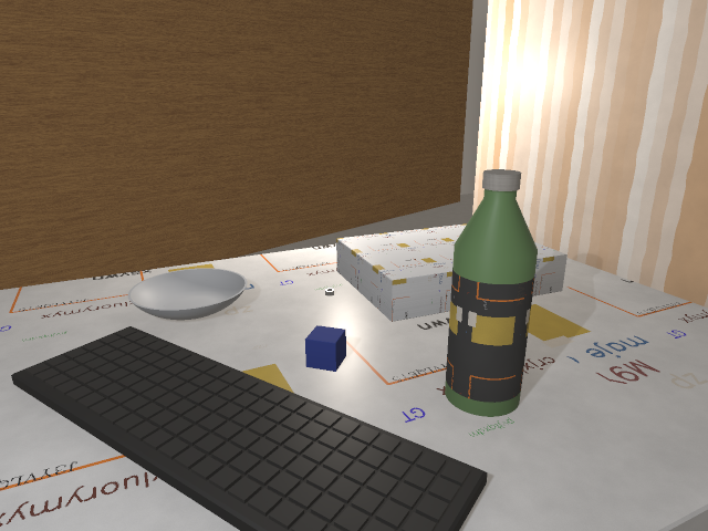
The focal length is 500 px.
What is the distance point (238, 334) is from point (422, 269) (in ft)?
0.800

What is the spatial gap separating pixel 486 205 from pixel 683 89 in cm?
44.3

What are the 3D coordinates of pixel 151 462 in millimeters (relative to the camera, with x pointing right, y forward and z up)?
(-152, 377, -147)

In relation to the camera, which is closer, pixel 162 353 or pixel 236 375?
pixel 236 375

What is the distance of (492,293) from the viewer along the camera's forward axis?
1.347 ft

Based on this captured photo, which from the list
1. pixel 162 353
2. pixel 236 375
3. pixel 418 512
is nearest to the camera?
pixel 418 512

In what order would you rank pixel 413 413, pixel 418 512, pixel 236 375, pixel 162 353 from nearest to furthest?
pixel 418 512, pixel 413 413, pixel 236 375, pixel 162 353

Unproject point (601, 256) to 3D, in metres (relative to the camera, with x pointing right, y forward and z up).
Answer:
(0.396, 0.809, 0.015)

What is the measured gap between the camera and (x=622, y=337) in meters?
0.590

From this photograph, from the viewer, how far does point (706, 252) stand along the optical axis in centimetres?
66.2

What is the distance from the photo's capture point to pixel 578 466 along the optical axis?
38.9 centimetres

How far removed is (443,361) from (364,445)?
18.0cm

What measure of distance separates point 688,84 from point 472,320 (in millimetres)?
489

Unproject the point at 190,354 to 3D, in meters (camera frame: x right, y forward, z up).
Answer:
(-0.169, 0.522, -0.092)

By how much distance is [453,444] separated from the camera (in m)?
0.414

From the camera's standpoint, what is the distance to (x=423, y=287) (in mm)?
634

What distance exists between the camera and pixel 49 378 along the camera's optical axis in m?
0.481

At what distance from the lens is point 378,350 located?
0.564 meters

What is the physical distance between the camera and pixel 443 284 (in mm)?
644

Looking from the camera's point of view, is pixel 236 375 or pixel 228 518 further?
pixel 236 375

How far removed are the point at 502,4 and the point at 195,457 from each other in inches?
36.02

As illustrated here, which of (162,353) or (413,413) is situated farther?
(162,353)

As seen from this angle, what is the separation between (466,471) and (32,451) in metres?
0.342
